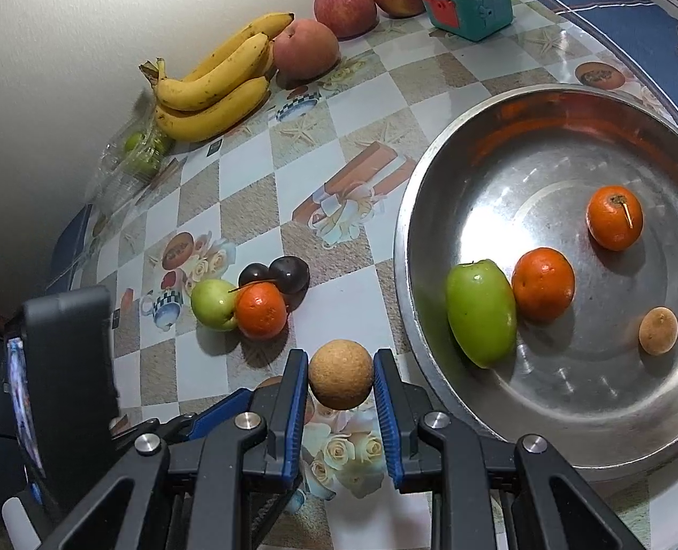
Q: Need depth of the round tan fruit at 341,373 from the camera.
A: 10.7 cm
Q: How do the green fruit at 480,311 and pixel 53,254 compare, which is closer to the camera?
A: The green fruit at 480,311
Q: Measure the straight-line distance from the round tan fruit at 341,373 to the green fruit at 480,311.
A: 7.7 cm
Q: Tell me if pixel 410,307 is nearer to the camera than 40 cm. True or false?
A: True
Q: Relative to the camera, is pixel 173,336 nearer than pixel 326,547? True or false?
A: False
